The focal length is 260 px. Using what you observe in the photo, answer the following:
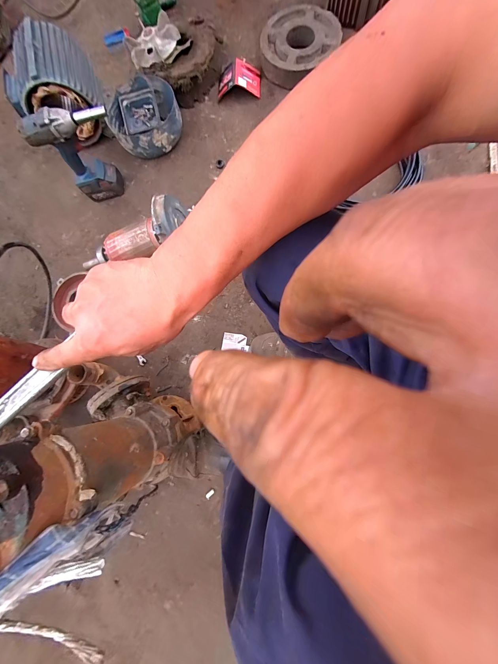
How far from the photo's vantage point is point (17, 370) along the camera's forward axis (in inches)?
20.06

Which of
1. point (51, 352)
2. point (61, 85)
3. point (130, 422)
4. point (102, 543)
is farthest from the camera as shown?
point (61, 85)

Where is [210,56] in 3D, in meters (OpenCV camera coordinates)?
(-0.121, -0.862, 0.798)

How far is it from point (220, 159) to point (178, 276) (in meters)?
0.787

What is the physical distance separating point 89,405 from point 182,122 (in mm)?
891

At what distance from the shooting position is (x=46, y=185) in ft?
2.826

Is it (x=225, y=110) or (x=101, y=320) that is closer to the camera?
(x=101, y=320)

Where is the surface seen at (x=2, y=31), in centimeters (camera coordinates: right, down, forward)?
(-91.5, -111.7, 94.6)

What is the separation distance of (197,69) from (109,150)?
0.381m

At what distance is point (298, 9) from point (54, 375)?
1.219 meters

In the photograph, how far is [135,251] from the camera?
2.186 ft

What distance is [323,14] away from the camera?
2.555ft

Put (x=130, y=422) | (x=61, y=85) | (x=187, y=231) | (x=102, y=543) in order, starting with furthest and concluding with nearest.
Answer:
(x=61, y=85), (x=130, y=422), (x=102, y=543), (x=187, y=231)

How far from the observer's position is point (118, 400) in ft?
1.921

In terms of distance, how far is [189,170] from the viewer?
823 mm

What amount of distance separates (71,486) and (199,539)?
19.24 inches

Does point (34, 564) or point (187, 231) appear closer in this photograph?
point (187, 231)

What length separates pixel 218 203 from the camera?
7.51 inches

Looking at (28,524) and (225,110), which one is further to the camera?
(225,110)

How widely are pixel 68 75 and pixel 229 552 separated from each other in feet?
3.760

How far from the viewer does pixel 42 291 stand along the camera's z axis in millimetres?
789

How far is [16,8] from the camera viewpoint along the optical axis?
103.1cm

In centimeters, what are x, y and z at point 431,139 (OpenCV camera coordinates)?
(13.4, -14.1, 18.6)
